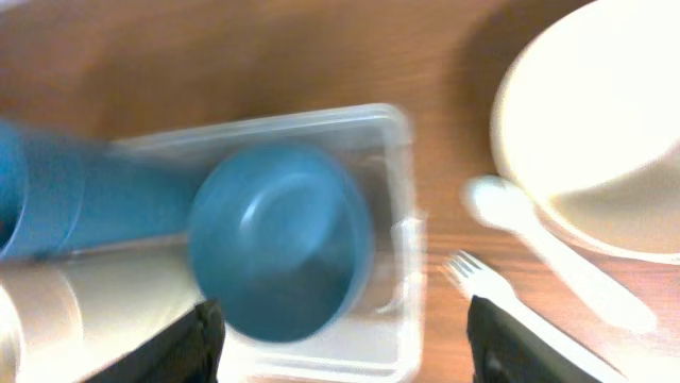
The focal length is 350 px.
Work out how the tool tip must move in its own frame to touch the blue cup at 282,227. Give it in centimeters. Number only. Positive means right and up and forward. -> [-5.6, -10.4, +22.4]
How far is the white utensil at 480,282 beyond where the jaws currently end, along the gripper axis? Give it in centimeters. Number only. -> 16.4
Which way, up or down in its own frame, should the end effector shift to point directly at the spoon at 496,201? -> down
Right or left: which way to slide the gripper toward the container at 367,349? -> right
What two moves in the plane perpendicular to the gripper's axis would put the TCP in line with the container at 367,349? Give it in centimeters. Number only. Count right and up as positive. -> [+2.8, -20.2]
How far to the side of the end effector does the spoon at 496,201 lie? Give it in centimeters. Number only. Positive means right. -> +13.5
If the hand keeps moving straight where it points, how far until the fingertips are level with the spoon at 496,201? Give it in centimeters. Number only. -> 19.3
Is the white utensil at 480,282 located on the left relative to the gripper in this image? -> no
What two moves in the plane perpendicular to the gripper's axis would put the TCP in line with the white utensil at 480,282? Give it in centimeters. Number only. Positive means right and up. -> [+12.2, -12.3]
